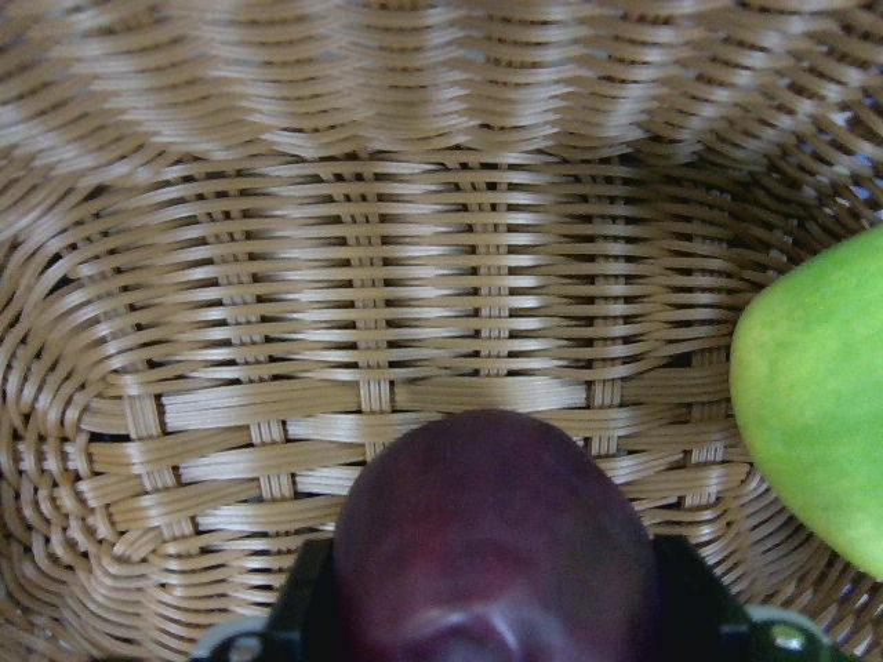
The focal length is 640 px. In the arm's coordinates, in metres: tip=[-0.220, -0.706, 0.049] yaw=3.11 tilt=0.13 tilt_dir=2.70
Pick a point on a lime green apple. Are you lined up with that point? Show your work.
Lime green apple: pixel (807, 338)
Going straight down, the gripper lands at: (471, 508)
Offset right in the image ≈ 0.066 m
Offset up in the image ≈ 0.056 m
Image right, in the arm's axes = (cos(yaw), sin(yaw)) = (cos(3.11), sin(3.11)) = (-1.000, 0.032)
Image up, in the arm's axes = (-sin(yaw), cos(yaw)) = (-0.032, -1.000)
Move = offset right × image right + offset up × image up = 0.066 × (-1.000, 0.032) + 0.056 × (-0.032, -1.000) = (-0.068, -0.054) m
New position = tip + move = (-0.220, -0.706) + (-0.068, -0.054) = (-0.288, -0.760) m
Length of the move = √((-0.068)² + (-0.054)²) = 0.087 m
Lined up (within 0.02 m)? 0.087 ≥ 0.02, so no
